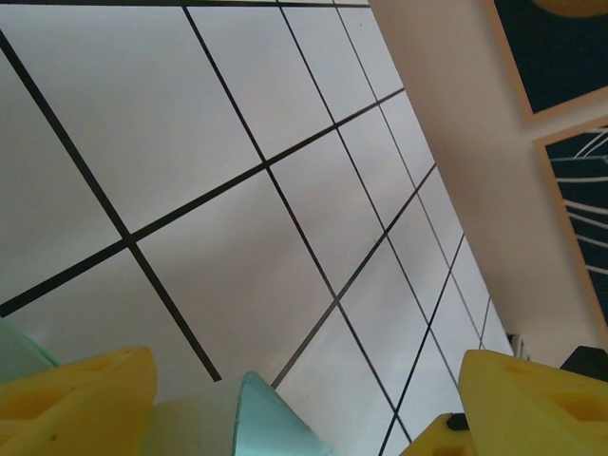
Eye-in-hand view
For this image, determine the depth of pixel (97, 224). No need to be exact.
6 inches
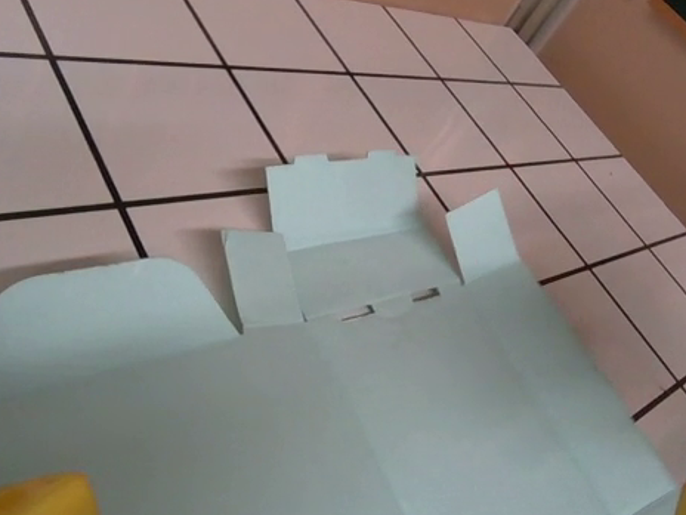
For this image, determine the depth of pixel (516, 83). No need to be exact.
22 inches
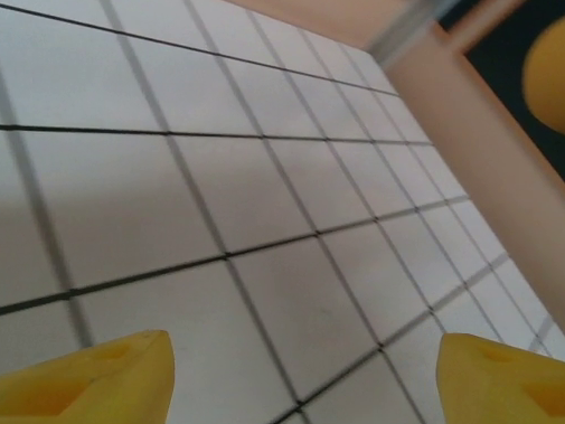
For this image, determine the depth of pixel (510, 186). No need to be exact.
27 inches
